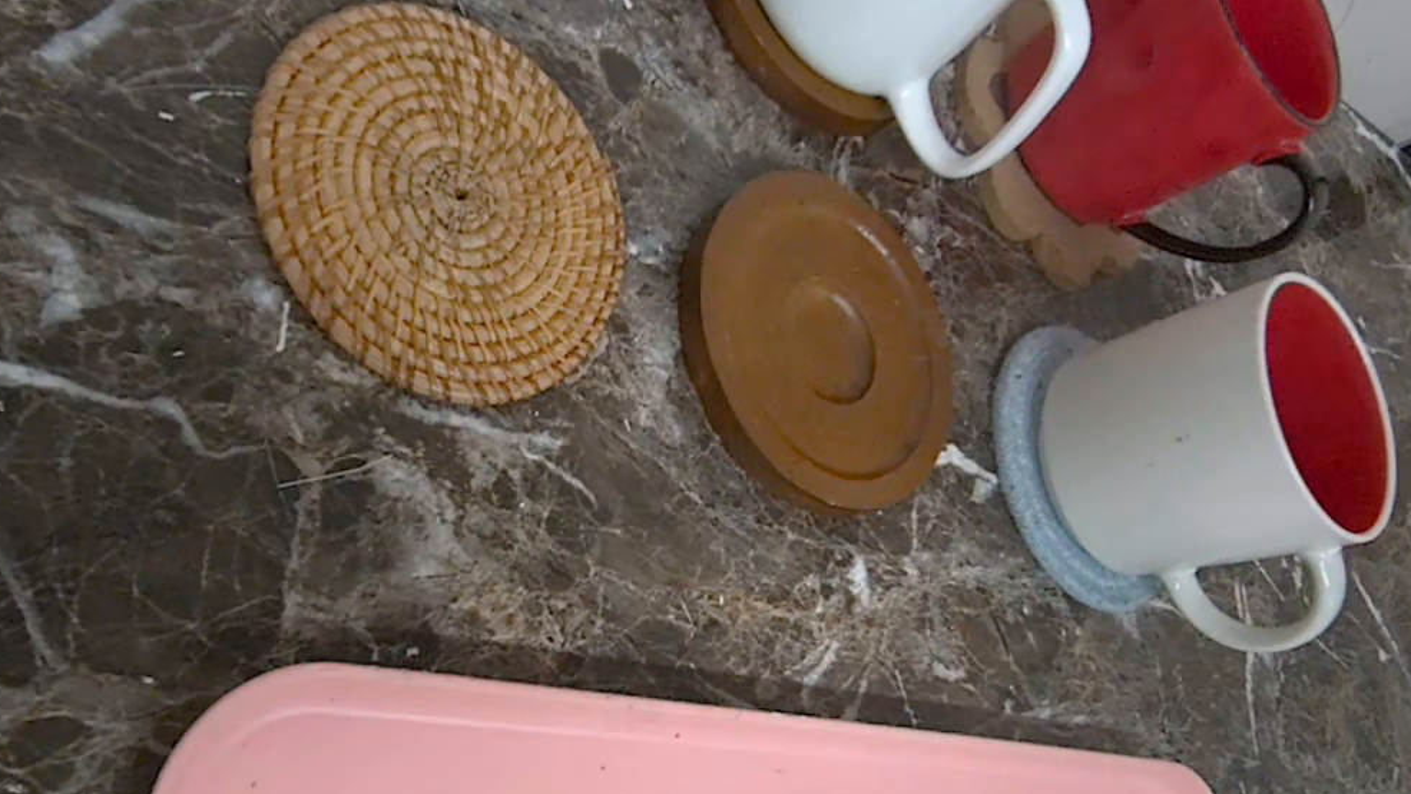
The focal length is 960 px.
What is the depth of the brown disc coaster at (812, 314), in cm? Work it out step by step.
Physical size ≈ 10.6 cm
Edges: (749, 185), (883, 506)
Apparent size = √((883 - 749)² + (506 - 185)²) = 348 px
Depth = focal length · physical size / apparent size = 960 · 10.6 / 348 = 29.2 cm
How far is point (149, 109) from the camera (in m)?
0.229
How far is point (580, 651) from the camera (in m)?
0.257
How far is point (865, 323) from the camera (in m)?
0.329
